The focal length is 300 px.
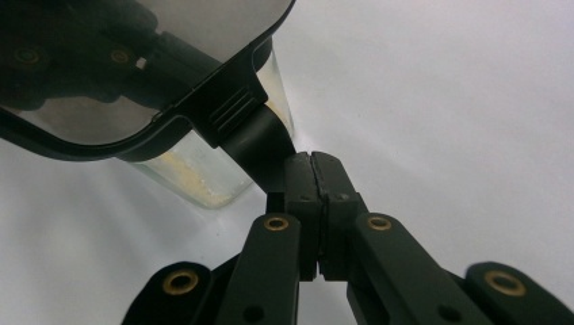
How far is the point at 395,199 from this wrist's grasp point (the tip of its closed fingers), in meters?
0.06

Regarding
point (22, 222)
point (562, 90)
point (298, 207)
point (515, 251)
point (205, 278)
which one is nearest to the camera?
point (205, 278)

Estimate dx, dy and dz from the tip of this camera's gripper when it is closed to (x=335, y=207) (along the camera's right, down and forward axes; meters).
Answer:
(0.004, 0.005, -0.037)

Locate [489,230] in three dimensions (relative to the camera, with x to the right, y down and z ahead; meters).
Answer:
(0.091, 0.031, 0.131)

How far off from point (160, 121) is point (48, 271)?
0.14 meters

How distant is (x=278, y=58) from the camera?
0.650 ft

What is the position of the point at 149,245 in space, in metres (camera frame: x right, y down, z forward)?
(-0.074, 0.045, 0.158)

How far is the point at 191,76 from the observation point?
0.09 meters

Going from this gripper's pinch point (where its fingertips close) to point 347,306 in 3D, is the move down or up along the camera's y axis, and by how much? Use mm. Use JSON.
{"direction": "down", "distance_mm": 57}

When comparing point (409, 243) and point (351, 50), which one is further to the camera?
point (351, 50)

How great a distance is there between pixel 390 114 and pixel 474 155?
46 millimetres

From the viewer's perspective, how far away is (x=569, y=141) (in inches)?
5.53

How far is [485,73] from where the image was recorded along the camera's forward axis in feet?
0.54

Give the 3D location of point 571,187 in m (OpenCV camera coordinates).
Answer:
(0.129, 0.011, 0.132)

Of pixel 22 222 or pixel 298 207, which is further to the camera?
pixel 22 222

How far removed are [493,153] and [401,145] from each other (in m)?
0.04

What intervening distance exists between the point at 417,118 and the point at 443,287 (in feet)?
0.42

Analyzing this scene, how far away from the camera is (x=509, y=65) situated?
0.538ft

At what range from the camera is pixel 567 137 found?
14.1 centimetres

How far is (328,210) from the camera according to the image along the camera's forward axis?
76 millimetres

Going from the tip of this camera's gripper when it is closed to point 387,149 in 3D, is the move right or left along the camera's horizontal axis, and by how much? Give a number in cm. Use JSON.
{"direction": "right", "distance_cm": 4.5}

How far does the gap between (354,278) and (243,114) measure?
0.05m

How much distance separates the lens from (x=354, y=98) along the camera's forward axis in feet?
0.57

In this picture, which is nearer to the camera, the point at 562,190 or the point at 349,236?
the point at 349,236

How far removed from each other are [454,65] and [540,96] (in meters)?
0.04

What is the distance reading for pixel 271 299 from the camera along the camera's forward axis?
48 mm

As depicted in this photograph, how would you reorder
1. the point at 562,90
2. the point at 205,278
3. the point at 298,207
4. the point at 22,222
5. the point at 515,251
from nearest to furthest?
the point at 205,278 → the point at 298,207 → the point at 515,251 → the point at 562,90 → the point at 22,222
